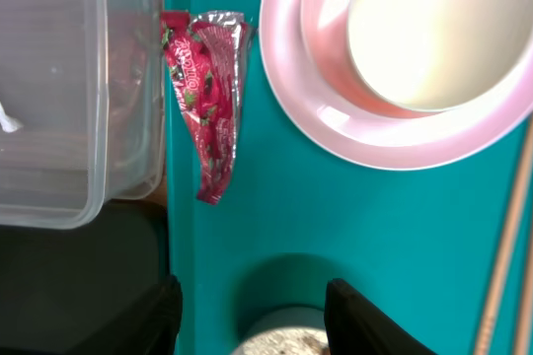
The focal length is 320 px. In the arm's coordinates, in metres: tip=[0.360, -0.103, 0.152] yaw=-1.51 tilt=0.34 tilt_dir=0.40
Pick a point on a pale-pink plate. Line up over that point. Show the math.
Pale-pink plate: pixel (382, 142)
Going straight down, the gripper lands at: (276, 196)
Offset right in the picture ≈ 0.072 m
Offset up in the picture ≈ 0.043 m
Picture right, in the arm's axes = (cos(yaw), sin(yaw)) = (cos(-1.51), sin(-1.51)) = (0.061, -0.998)
Picture up, in the arm's axes = (-sin(yaw), cos(yaw)) = (0.998, 0.061)
Move = offset right * picture right + offset up * picture up = 0.072 * (0.061, -0.998) + 0.043 * (0.998, 0.061) = (0.047, -0.069) m
New position = tip + move = (0.360, -0.103) + (0.047, -0.069) = (0.407, -0.172) m
Distance to move = sqrt(0.047^2 + (-0.069)^2) = 0.083 m
Already lined up (within 0.02 m)? 0.083 >= 0.02, so no
